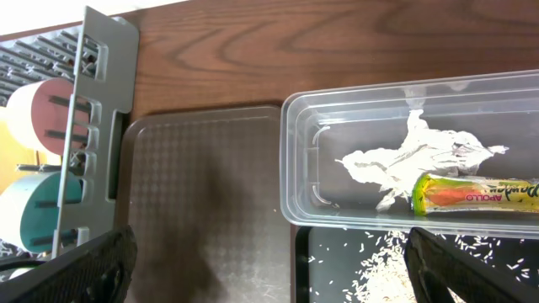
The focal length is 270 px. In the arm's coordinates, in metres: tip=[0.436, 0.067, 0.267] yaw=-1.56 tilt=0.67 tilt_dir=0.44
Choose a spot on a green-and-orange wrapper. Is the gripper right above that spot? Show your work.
Green-and-orange wrapper: pixel (444, 194)
Spot straight below the gripper: (325, 217)
Gap right in the image ~ 0.117 m
Gap up in the image ~ 0.022 m
Image right, in the arm's axes = (cos(yaw), sin(yaw)) = (cos(-1.56), sin(-1.56)) = (0.011, -1.000)
Image up, in the arm's axes = (-sin(yaw), cos(yaw)) = (1.000, 0.011)
Move = gap right * image right + gap up * image up = 0.117 * (0.011, -1.000) + 0.022 * (1.000, 0.011) = (0.023, -0.117) m
Target = tip + move = (0.436, 0.067) + (0.023, -0.117) = (0.459, -0.050) m
Distance to move = sqrt(0.023**2 + (-0.117)**2) = 0.119 m
Lined up (within 0.02 m)? 0.119 >= 0.02, so no
